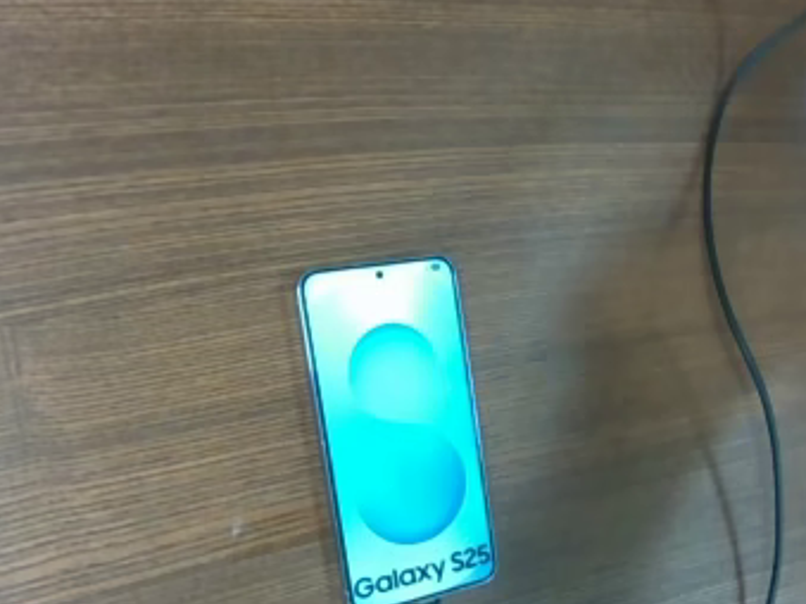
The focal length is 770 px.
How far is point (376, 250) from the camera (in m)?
0.334
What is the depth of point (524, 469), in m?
0.364
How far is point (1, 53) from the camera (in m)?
0.275
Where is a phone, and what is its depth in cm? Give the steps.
Pixel: (381, 319)
Endpoints: (373, 264), (424, 598)
Apparent span = √((424 − 373)² + (598 − 264)²) = 338 px
Physical span ≈ 14.5 cm
Depth = focal length × physical span / apparent span = 770 × 14.5 / 338 = 33.0 cm
